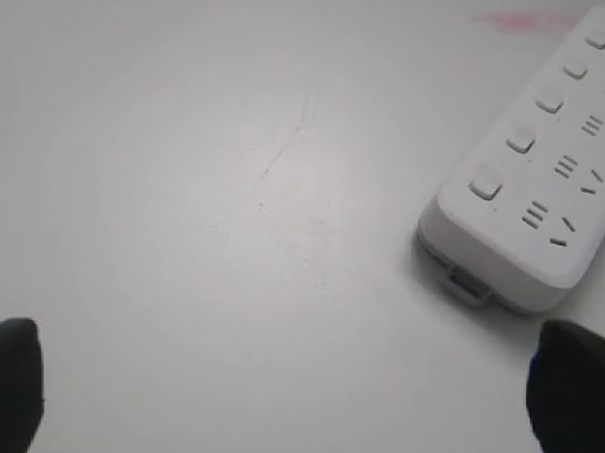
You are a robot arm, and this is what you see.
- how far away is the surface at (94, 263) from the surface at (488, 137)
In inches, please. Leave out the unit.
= 7.7
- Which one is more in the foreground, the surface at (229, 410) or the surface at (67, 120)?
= surface at (229, 410)
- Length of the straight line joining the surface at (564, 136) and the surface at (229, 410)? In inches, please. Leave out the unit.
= 8.3
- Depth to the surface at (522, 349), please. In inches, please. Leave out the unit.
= 11.1
